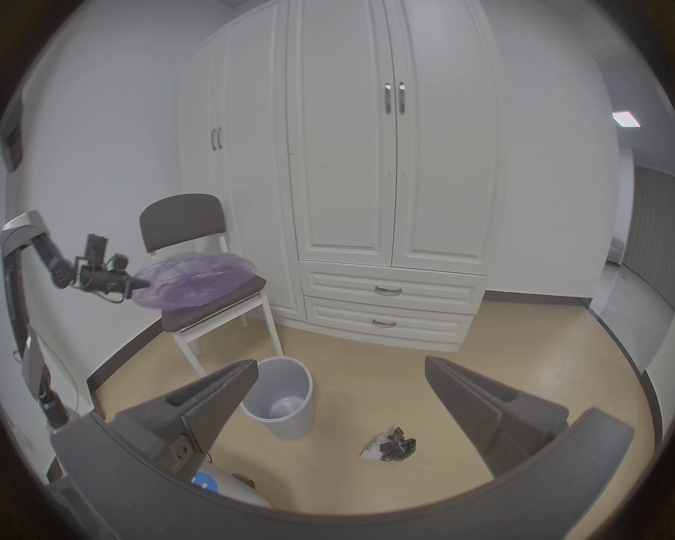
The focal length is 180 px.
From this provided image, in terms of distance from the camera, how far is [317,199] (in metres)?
0.663

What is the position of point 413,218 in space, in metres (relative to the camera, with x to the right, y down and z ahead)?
(0.264, -0.180, 0.593)

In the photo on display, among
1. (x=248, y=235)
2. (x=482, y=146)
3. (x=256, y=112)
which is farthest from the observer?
(x=248, y=235)

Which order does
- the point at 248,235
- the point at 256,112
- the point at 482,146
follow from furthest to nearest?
1. the point at 248,235
2. the point at 256,112
3. the point at 482,146

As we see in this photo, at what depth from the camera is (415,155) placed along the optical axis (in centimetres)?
50.3

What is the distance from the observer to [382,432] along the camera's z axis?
1.631 ft

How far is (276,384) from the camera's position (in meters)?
0.582

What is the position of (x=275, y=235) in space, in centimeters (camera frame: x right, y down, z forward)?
(-27.5, -15.9, 78.2)

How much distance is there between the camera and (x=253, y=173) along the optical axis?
684mm

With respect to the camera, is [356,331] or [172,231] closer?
[172,231]

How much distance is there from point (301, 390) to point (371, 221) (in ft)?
2.194

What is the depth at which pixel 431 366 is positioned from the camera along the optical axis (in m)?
0.085

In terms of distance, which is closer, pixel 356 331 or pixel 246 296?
pixel 246 296

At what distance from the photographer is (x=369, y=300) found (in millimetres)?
779

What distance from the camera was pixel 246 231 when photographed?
0.823 metres

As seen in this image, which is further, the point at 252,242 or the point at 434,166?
the point at 252,242

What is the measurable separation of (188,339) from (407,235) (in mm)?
821

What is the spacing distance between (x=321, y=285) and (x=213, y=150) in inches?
33.88

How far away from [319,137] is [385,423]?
105.6 centimetres

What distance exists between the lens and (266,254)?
0.843m

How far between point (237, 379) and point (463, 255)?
2.411ft

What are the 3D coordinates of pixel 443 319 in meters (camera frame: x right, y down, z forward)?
(0.461, 0.211, 0.712)

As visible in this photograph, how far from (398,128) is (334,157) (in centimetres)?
24.0
